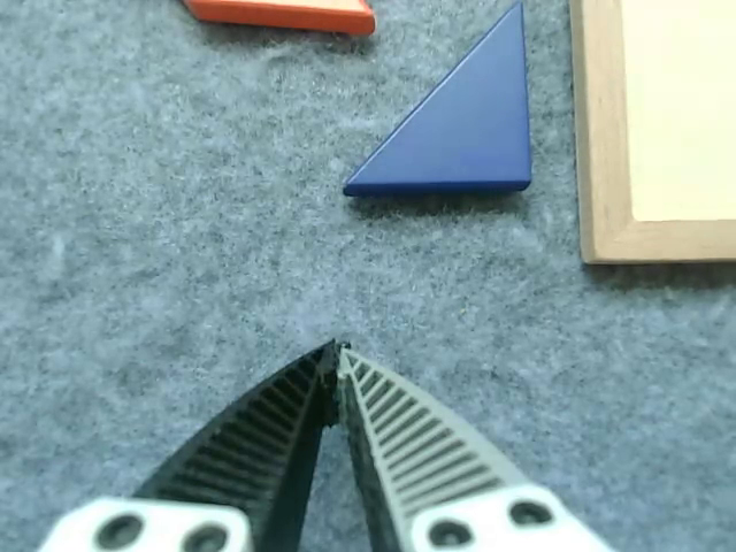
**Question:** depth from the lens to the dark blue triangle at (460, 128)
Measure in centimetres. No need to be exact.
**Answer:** 13cm.

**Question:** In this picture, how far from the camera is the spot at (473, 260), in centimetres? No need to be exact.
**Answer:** 14cm.

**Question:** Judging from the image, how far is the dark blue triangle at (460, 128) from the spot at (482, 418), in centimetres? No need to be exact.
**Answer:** 7cm.

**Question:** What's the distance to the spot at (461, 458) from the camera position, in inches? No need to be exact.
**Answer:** 3in.

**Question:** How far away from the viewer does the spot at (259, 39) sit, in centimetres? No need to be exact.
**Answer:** 14cm.

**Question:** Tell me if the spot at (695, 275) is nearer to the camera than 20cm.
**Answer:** Yes.

